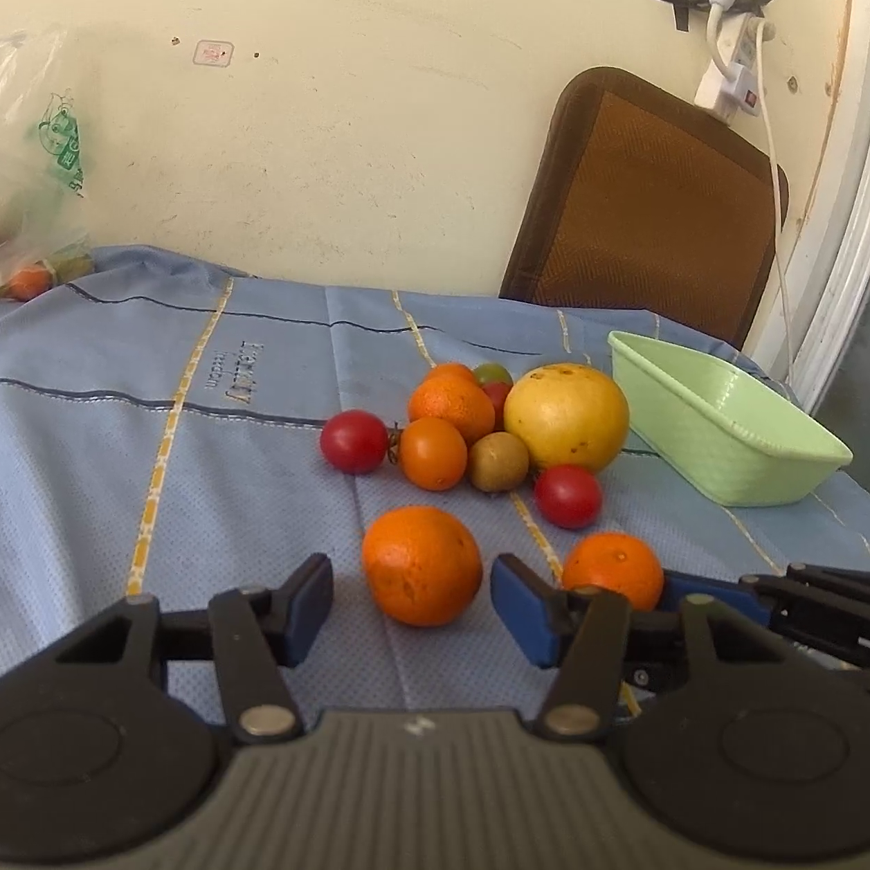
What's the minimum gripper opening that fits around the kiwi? Close to 3 cm.
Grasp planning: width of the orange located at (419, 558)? The orange located at (419, 558): about 3 cm.
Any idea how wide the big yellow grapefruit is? Around 6 cm across.
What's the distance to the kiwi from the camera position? Maybe 22 cm.
